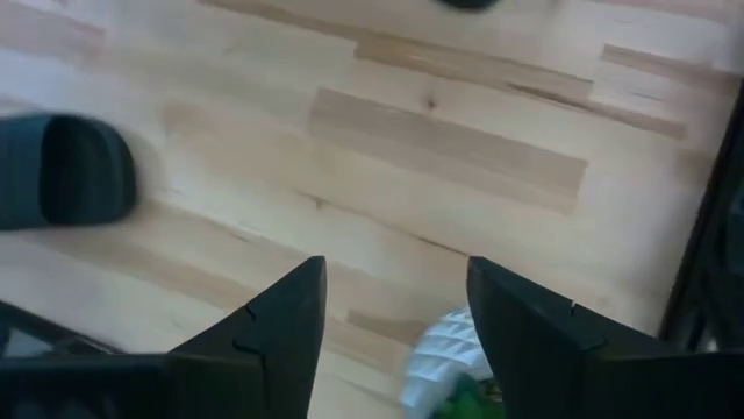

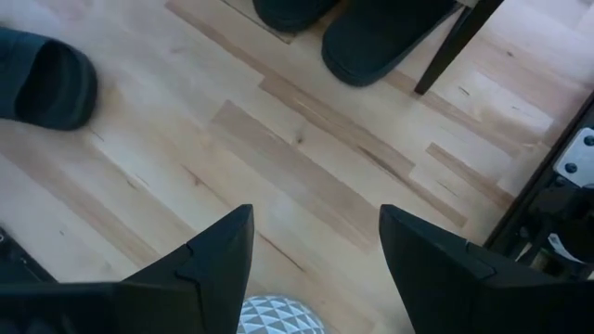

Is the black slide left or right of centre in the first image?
Left
